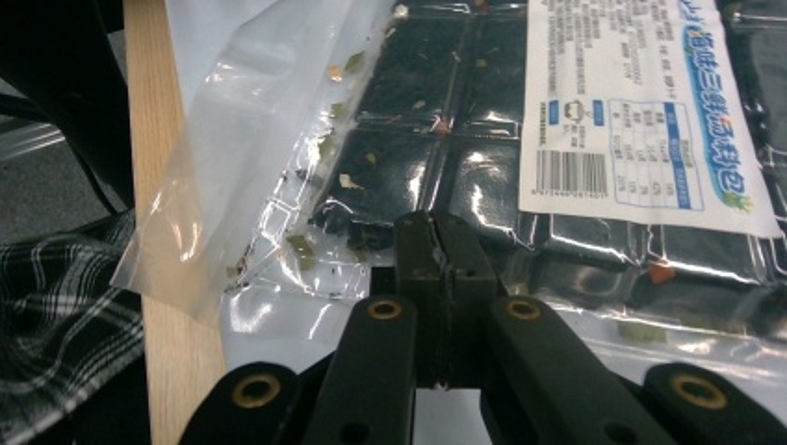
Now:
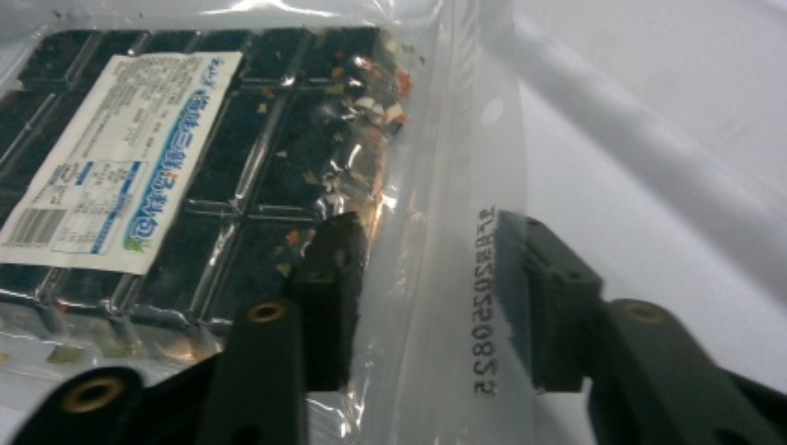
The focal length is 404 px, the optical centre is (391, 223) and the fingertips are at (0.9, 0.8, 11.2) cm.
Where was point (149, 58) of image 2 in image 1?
out of view
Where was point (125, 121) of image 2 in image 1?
[610, 56]
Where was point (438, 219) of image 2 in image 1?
out of view
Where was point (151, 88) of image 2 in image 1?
[617, 20]
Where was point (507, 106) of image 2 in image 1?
out of view
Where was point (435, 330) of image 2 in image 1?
out of view
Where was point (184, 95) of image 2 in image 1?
[675, 30]
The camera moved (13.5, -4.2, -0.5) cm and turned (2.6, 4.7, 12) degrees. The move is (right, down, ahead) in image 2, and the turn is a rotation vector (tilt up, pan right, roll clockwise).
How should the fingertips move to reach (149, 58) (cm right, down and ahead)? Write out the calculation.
In image 1: out of view, so can't triangulate
Estimated depth ≈ 16.3 cm
Right of the camera = (x - centre x) × depth / focal length = (149 - 391) × 16.3 / 404 = -9.8 cm
Down from the camera = (y - centre y) × depth / focal length = (58 - 223) × 16.3 / 404 = -6.7 cm
From the fingertips = (right, down, depth) - fingertips = (-9.8, -6.7, 16.3) - (0.9, 0.8, 11.2) = (-10.7, -7.5, 5.1) cm
Would closing now pinch that exact spot? no
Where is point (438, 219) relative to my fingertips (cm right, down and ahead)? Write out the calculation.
In image 1: out of view, so can't triangulate
Estimated depth ≈ 13.6 cm
Right of the camera = (x - centre x) × depth / focal length = (438 - 391) × 13.6 / 404 = 1.6 cm
Down from the camera = (y - centre y) × depth / focal length = (219 - 223) × 13.6 / 404 = -0.1 cm
From the fingertips = (right, down, depth) - fingertips = (1.6, -0.1, 13.6) - (0.9, 0.8, 11.2) = (0.7, -0.9, 2.4) cm
Would closing now pinch that exact spot? no
